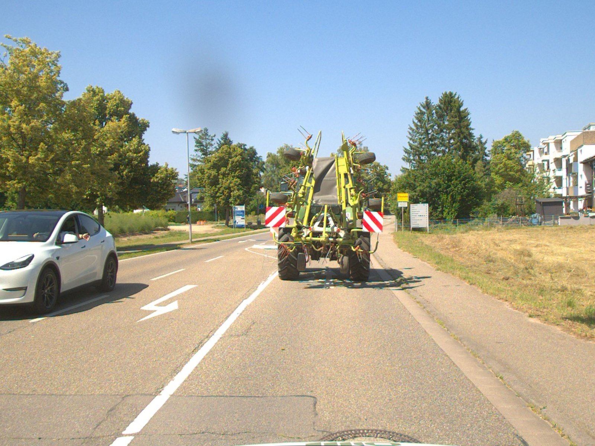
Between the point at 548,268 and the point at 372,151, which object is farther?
the point at 548,268

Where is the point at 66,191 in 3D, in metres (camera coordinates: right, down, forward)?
(-9.20, -1.18, 24.26)

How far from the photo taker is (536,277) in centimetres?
1786

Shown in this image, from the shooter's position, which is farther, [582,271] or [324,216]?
[582,271]

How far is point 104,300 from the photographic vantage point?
1146 cm

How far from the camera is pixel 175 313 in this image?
9.86 m

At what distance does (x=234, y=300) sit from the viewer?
37.2 ft

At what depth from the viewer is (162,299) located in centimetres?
1160

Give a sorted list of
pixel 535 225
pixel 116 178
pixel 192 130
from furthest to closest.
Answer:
pixel 535 225 > pixel 192 130 > pixel 116 178

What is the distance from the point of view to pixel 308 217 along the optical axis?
14690mm

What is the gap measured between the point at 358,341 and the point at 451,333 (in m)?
1.51

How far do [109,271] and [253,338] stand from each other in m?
5.81

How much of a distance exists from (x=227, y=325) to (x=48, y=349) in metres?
2.43

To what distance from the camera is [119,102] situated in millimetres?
34763

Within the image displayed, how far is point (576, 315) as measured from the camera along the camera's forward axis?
9386mm

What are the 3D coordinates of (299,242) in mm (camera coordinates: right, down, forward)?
(37, 400, 13052)

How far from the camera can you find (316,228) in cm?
1307

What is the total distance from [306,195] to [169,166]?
77.0ft

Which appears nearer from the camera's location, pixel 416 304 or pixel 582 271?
pixel 416 304

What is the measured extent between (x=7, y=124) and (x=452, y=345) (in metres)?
20.4

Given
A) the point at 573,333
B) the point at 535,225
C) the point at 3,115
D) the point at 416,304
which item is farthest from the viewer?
the point at 535,225

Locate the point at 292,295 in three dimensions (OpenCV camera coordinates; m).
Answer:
(-0.10, 1.41, 12.23)

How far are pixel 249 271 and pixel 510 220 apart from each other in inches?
1439
